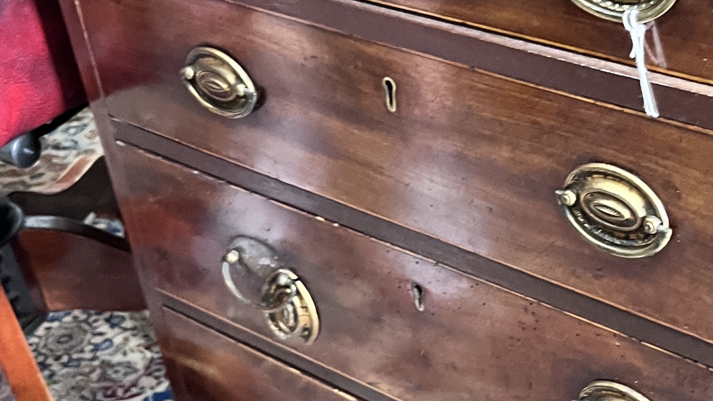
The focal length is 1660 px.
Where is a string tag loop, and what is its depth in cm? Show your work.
Location: (638, 57)
Edge pixels: (632, 5), (651, 115)
Span in pixels = √((651 - 632)² + (115 - 5)²) = 112 px
Physical span ≈ 6.6 cm
Distance from the camera = focal length · physical span / span in pixels = 1660 · 6.6 / 112 = 97.8 cm
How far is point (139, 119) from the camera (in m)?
1.36
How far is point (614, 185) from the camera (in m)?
1.04
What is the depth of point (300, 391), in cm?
141.2
